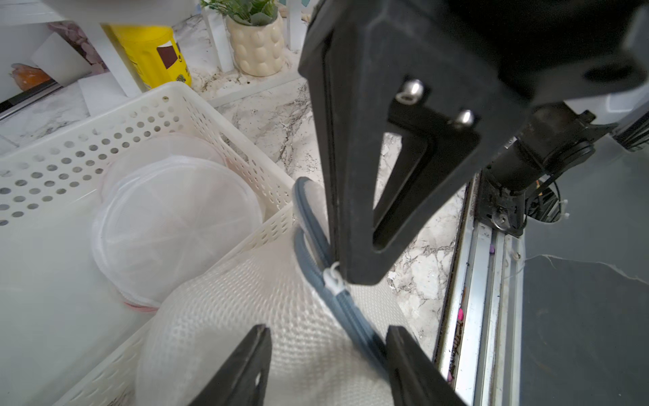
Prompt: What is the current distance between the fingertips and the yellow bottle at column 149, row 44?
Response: ~430 mm

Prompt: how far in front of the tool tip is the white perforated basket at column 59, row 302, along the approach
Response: ~114 mm

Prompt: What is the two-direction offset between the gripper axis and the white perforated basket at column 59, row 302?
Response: left: 290 mm / down: 109 mm

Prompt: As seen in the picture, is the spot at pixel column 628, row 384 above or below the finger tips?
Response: below

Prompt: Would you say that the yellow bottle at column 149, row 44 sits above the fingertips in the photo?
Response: yes

